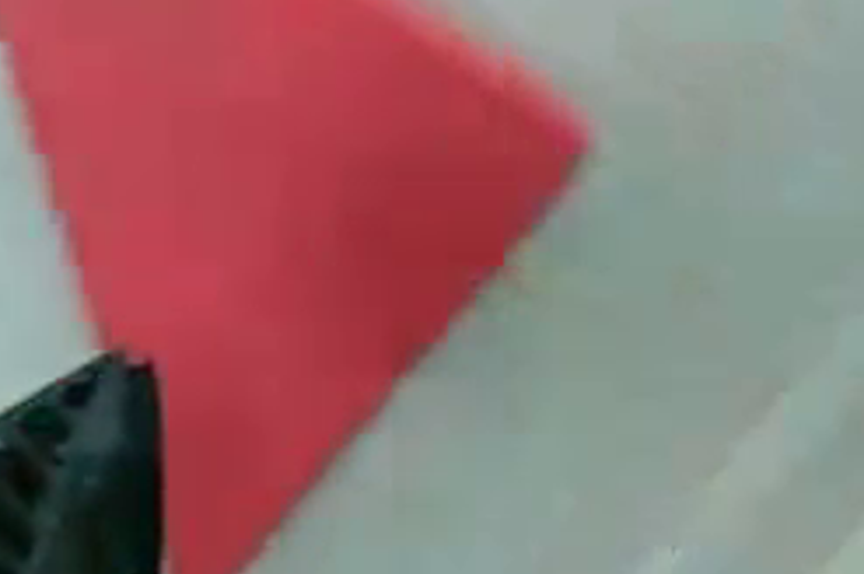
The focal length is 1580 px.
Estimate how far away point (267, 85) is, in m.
0.151
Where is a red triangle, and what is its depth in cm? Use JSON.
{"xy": [292, 166], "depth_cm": 15.4}
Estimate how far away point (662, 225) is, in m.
0.155
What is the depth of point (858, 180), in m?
0.151
